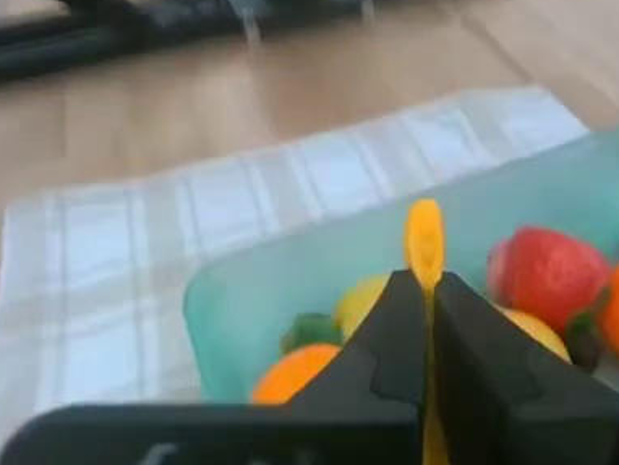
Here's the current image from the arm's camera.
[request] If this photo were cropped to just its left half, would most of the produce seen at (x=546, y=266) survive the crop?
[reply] no
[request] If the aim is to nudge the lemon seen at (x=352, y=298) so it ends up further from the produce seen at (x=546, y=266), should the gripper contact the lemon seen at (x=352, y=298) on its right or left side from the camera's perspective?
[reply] right
